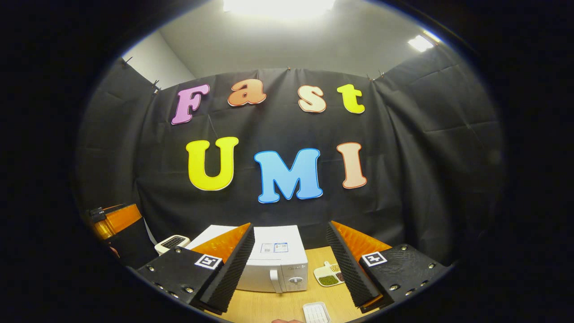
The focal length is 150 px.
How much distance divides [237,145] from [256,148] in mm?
100

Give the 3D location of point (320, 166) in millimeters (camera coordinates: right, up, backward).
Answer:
(176, -14, -755)

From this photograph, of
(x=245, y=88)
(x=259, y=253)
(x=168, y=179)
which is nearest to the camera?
(x=259, y=253)

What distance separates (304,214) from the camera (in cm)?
71.7

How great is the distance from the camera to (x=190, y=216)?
2.015 feet

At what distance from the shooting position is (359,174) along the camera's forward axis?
0.769 meters

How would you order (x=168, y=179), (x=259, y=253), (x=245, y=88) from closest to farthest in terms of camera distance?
(x=259, y=253) → (x=168, y=179) → (x=245, y=88)

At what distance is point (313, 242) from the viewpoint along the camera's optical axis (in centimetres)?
69.6

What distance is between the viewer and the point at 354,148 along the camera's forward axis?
0.784 metres

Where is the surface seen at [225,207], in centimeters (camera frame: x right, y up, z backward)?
(-32.2, -25.6, -66.2)

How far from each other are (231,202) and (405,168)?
105.1cm

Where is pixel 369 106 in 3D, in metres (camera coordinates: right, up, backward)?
(0.586, 0.474, -0.826)

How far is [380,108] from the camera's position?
2.653 feet

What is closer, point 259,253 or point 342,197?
point 259,253

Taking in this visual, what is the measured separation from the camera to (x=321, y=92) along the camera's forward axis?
31.53 inches

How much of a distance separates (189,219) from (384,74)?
1.763m

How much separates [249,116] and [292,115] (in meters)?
0.238

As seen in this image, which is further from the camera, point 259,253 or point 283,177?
point 283,177

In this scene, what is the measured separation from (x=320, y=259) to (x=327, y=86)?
1.171 metres

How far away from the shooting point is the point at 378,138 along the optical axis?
2.622 ft

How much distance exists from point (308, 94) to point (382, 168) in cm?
70.5

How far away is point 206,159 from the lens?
0.656 metres

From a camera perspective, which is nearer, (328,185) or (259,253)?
(259,253)
